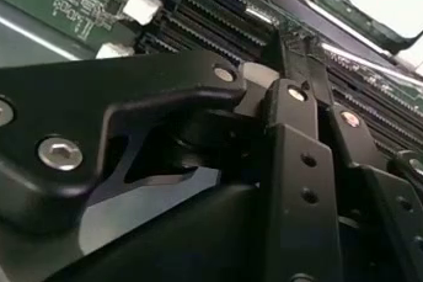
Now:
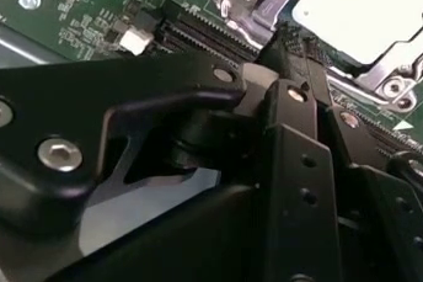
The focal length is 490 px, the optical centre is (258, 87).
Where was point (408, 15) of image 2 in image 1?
out of view
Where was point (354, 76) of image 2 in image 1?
[393, 53]
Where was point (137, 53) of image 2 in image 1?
[143, 25]
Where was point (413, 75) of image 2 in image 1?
out of view
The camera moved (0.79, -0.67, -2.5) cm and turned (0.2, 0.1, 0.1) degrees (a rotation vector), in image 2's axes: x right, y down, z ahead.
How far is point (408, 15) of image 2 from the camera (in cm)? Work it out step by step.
In image 1: out of view, so can't triangulate
Depth by eye: about 17.3 cm
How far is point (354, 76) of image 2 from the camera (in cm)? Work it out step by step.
In image 1: (393, 53)
Lens distortion: small
Corrected for the turn = (393, 53) rotated by (-0.2, -0.1, -0.1) degrees = (392, 54)
Parallax in x = 392 - 354 = 38 px
Pixels from centre = 392 - 258 = 134 px
Depth = (focal length * move right - pixels from centre * move ahead) / parallax = (490 * 0.79 - 134 * (-2.5)) / 38 = (387.1 - (-335)) / 38 = 722.1 / 38 = 19.0 cm
